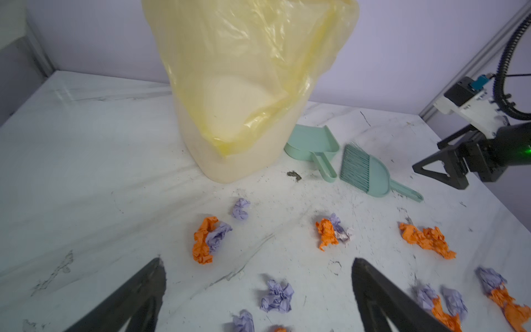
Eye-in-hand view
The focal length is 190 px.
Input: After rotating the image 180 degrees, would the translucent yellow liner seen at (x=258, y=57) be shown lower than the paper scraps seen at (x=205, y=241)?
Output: yes
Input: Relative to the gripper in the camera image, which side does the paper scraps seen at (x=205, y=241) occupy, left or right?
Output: left
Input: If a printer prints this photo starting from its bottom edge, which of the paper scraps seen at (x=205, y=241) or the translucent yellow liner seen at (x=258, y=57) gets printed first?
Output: the paper scraps
